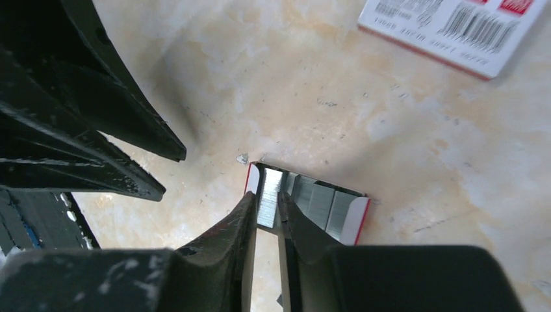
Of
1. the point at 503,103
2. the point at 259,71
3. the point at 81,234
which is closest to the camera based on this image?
the point at 503,103

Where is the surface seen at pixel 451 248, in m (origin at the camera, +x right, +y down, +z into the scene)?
(0.022, 0.011, 0.035)

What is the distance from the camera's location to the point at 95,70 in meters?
0.14

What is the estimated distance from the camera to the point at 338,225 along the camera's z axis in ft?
0.51

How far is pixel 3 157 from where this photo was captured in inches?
5.15

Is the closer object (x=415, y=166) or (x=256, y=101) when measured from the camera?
(x=415, y=166)

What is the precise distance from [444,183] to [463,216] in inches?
0.75

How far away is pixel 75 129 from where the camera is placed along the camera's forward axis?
0.411 feet

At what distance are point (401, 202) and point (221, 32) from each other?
0.15 meters

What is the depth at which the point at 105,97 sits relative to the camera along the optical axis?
155 millimetres

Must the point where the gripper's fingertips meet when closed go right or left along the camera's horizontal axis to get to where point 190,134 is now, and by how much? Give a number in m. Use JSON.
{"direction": "left", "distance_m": 0.056}

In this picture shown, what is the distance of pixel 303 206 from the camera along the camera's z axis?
16.3 centimetres

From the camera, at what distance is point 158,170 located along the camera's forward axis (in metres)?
0.21

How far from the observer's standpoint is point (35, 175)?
0.485 feet

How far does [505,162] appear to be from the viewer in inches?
5.28

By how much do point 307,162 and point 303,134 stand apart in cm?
1.7

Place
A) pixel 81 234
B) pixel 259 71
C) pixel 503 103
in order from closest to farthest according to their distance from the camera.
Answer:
pixel 503 103 → pixel 259 71 → pixel 81 234

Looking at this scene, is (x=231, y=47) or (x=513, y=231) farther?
(x=231, y=47)

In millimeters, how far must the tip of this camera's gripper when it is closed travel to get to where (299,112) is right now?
54

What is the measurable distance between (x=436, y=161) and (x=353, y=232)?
0.188 ft

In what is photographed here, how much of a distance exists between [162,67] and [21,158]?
102 mm

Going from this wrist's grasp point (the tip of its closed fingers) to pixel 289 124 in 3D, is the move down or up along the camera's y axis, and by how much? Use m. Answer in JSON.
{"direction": "up", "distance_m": 0.041}

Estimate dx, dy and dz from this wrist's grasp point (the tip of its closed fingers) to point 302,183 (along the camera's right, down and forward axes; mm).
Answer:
(19, -6, 14)

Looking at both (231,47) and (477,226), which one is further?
(231,47)

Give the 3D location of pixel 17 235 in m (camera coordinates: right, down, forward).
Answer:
(-0.253, 0.076, 0.273)

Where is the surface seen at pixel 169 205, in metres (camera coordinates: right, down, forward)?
(-0.080, 0.035, 0.211)

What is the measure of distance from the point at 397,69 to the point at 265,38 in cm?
7.9
